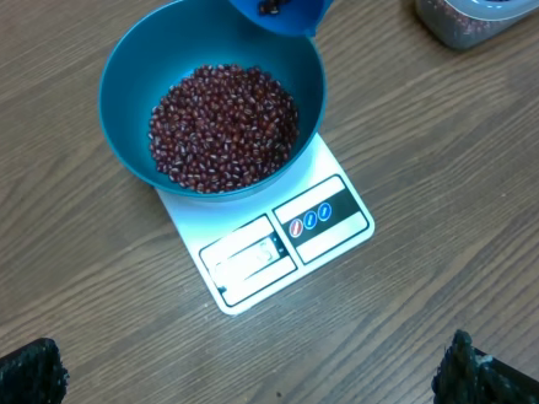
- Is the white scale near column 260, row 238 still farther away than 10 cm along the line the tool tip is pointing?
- yep
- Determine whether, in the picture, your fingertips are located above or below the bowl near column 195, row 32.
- below
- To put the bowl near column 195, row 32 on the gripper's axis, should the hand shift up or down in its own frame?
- up
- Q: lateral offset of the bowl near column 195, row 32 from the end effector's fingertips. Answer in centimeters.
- left: 5 cm
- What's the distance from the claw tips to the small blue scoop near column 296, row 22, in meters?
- 0.28 m
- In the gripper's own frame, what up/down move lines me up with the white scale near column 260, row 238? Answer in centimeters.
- down: 9 cm
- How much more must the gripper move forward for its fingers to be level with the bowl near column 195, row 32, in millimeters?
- 299 mm
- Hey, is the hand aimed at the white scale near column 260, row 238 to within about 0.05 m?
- nope
